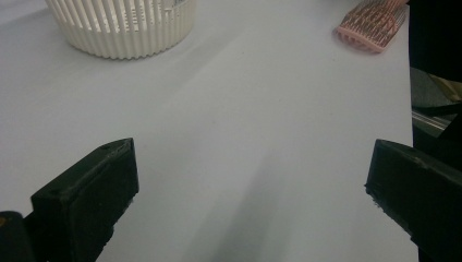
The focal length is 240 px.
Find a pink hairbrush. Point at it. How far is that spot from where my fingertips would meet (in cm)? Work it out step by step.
Where the fingertips would meet: pixel (251, 146), depth ≈ 11.4 cm
Pink hairbrush: pixel (367, 28), depth ≈ 31.1 cm
Ahead = object depth - fingertip depth = 31.1 - 11.4 = 19.7 cm
Right of the fingertips ≈ 17.1 cm
Down from the fingertips ≈ -14.3 cm
Straight-line distance = sqrt(ahead^2 + right^2 + down^2) = sqrt(19.7^2 + 17.1^2 + (-14.3)^2) = 29.7 cm
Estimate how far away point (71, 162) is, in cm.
16.4
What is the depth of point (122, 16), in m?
0.197
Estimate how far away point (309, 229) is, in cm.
16.0
